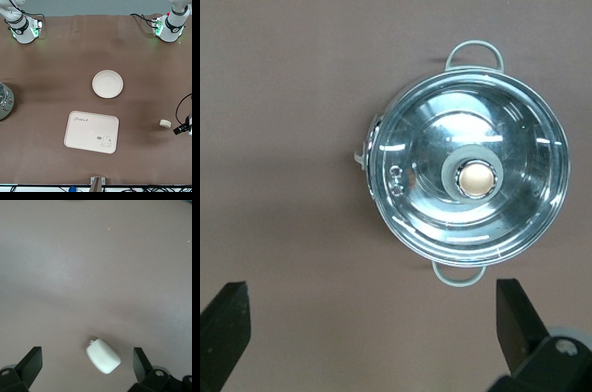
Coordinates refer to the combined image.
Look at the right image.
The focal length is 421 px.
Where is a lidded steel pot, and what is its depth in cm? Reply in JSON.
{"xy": [468, 171], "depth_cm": 45.7}
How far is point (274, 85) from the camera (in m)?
0.629
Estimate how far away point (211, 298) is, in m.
0.660
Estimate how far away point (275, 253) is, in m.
0.653
